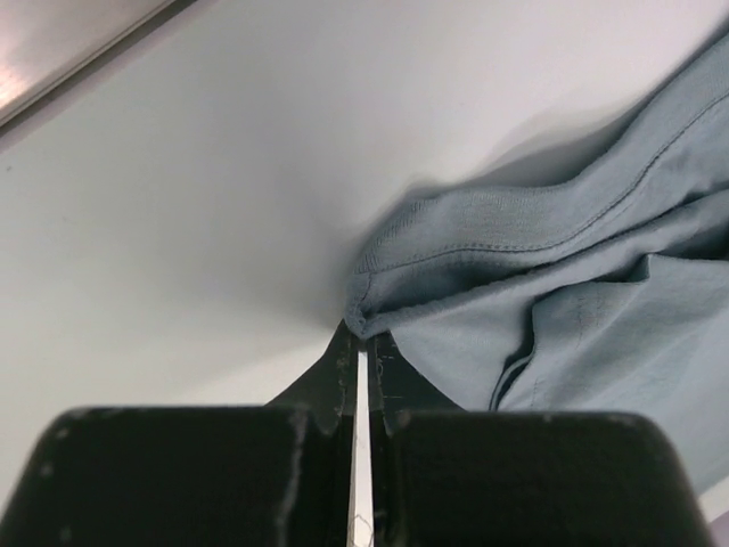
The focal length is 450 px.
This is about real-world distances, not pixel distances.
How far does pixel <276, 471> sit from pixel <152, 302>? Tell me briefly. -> The estimated distance from pixel <276, 471> to pixel <152, 302> is 10.8 cm.
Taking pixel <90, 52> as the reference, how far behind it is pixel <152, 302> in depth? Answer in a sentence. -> With pixel <90, 52> set to zero depth, pixel <152, 302> sits at 3.6 cm.
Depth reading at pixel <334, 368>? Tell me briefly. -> Measured from the camera, pixel <334, 368> is 10.0 cm away.
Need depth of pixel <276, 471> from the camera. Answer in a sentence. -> Seen from the camera, pixel <276, 471> lies at a depth of 3.2 cm.
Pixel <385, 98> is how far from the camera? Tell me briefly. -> Pixel <385, 98> is at a depth of 11.5 cm.
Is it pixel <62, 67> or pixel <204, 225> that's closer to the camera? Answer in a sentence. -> Comparing pixel <62, 67> with pixel <204, 225>, the nearer to the camera is pixel <62, 67>.
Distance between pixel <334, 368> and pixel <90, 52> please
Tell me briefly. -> Pixel <334, 368> and pixel <90, 52> are 8.2 cm apart.
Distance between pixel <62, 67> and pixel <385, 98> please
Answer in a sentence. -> The actual distance between pixel <62, 67> and pixel <385, 98> is close to 7.1 cm.
